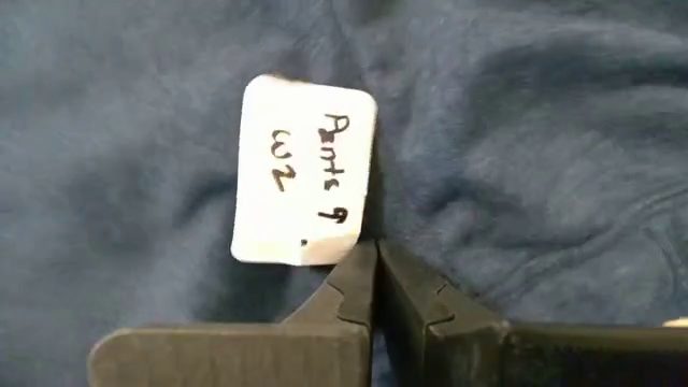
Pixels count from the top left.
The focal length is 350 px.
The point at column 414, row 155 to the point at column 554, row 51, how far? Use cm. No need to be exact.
Around 5 centimeters.
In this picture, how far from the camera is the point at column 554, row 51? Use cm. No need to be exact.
The camera is 10 centimeters from the point at column 554, row 51.
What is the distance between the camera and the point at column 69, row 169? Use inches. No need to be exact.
About 4 inches.
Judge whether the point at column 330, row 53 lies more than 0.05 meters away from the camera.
Yes.
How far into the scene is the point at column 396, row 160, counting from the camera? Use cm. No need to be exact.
The point at column 396, row 160 sits about 10 centimeters away.
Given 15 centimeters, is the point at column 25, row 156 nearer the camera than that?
Yes.
